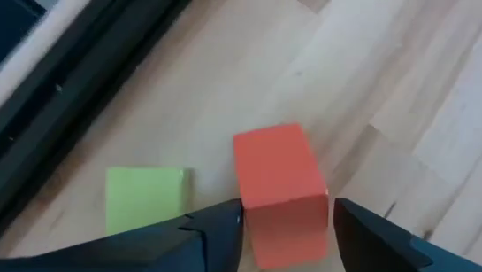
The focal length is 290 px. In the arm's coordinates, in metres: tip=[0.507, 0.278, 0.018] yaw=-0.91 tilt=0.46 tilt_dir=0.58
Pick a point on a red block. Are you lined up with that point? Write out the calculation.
Red block: pixel (247, 213)
Spot straight below the gripper: (290, 212)
Gap right in the picture ≈ -0.016 m
Gap up in the picture ≈ 0.001 m
Picture right, in the arm's axes = (cos(yaw), sin(yaw)) = (cos(-0.91), sin(-0.91)) = (0.614, -0.790)
Picture up, in the arm's axes = (-sin(yaw), cos(yaw)) = (0.790, 0.614)
Move = gap right × picture right + gap up × picture up = -0.016 × (0.614, -0.790) + 0.001 × (0.790, 0.614) = (-0.009, 0.013) m
Goal = tip + move = (0.507, 0.278) + (-0.009, 0.013) = (0.498, 0.291) m
Distance to move = √((-0.009)² + 0.013²) = 0.016 m
Lined up (within 0.02 m)? 0.016 < 0.02, so yes
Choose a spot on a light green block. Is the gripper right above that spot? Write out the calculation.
Light green block: pixel (146, 199)
Spot straight below the gripper: (290, 212)
Gap right in the picture ≈ -0.053 m
Gap up in the picture ≈ 0.006 m
Picture right, in the arm's axes = (cos(yaw), sin(yaw)) = (cos(-0.91), sin(-0.91)) = (0.614, -0.790)
Picture up, in the arm's axes = (-sin(yaw), cos(yaw)) = (0.790, 0.614)
Move = gap right × picture right + gap up × picture up = -0.053 × (0.614, -0.790) + 0.006 × (0.790, 0.614) = (-0.028, 0.046) m
Goal = tip + move = (0.507, 0.278) + (-0.028, 0.046) = (0.479, 0.324) m
Distance to move = √((-0.028)² + 0.046²) = 0.054 m
Lined up (within 0.02 m)? 0.054 ≥ 0.02, so no
